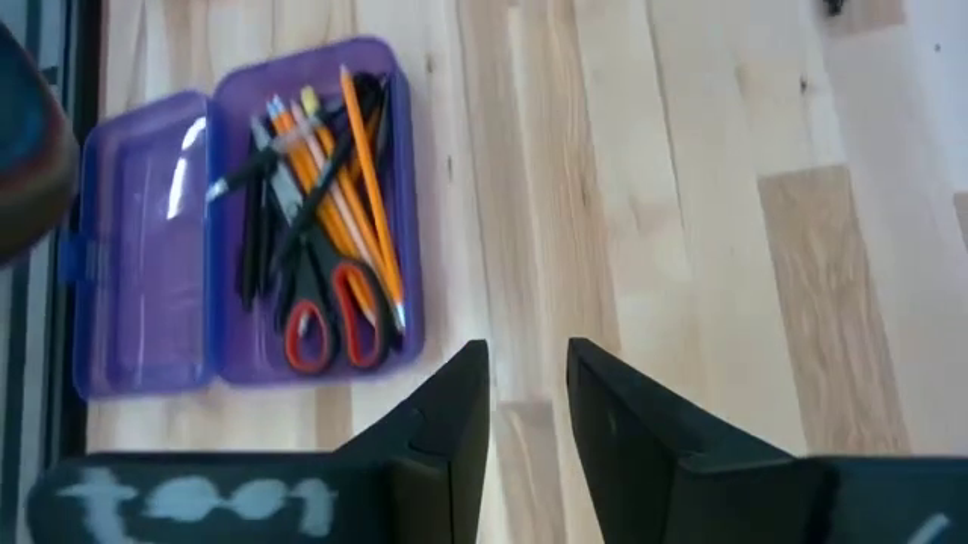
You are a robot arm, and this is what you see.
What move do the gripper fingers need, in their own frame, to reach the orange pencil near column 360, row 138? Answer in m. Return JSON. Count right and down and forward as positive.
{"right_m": -0.091, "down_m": -0.032, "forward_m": 0.225}
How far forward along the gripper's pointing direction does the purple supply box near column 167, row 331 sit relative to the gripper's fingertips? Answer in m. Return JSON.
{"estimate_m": 0.227}
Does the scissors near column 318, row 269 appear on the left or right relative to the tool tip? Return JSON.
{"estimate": "left"}
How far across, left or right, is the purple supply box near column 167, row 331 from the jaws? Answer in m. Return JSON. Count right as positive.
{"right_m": -0.248}
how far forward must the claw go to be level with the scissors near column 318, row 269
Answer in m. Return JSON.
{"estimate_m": 0.197}
